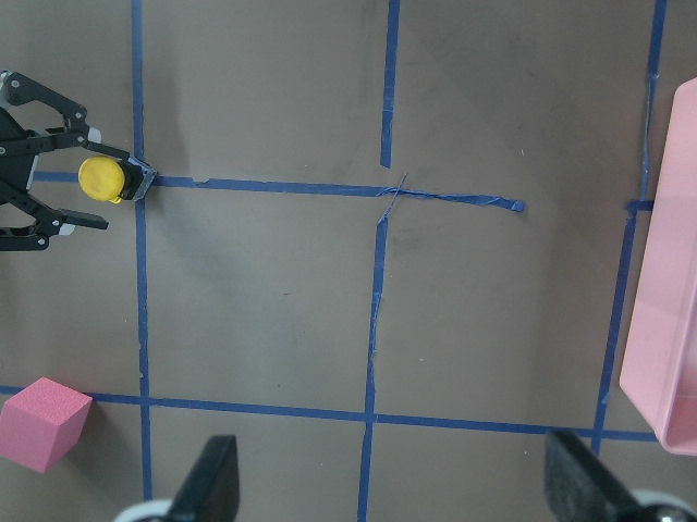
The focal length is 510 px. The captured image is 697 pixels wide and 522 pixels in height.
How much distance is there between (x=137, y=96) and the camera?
0.487 metres

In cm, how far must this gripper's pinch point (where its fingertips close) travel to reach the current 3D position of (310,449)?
41.3

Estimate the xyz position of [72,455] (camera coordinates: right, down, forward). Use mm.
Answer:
(-310, 216, 563)

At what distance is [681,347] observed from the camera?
0.401 metres

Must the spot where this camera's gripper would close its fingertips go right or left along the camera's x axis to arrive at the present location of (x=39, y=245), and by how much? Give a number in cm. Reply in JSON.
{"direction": "left", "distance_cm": 26.2}

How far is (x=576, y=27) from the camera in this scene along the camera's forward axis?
0.451 m

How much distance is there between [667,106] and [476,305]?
25.1 centimetres

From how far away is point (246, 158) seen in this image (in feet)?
1.613

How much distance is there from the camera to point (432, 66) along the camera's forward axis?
18.31 inches

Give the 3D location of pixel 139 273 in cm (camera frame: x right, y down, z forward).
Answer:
(-21.6, 1.1, 52.0)

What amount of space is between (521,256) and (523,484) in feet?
0.812

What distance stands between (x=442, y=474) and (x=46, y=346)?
447mm

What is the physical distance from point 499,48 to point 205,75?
0.274 meters

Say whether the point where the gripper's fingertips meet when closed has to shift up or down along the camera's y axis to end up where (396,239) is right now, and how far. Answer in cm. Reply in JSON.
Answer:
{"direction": "up", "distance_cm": 8.0}

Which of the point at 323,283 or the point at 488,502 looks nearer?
the point at 323,283

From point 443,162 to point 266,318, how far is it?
0.773ft

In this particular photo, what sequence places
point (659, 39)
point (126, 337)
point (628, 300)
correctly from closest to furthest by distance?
point (659, 39), point (628, 300), point (126, 337)

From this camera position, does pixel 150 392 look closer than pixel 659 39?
No

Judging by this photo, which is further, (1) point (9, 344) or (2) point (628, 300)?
(1) point (9, 344)

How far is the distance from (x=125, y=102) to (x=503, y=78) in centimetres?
35.9

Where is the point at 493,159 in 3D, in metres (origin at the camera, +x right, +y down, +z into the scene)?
(0.136, -0.098, 0.477)

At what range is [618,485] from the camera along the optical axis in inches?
4.49

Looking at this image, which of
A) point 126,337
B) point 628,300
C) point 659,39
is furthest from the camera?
point 126,337

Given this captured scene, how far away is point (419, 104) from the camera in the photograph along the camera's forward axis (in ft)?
1.549

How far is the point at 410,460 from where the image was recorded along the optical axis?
21.25 inches

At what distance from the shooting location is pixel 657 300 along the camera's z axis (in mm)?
447

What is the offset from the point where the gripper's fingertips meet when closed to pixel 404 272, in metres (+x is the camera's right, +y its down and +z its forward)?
(0.042, -0.048, 0.342)
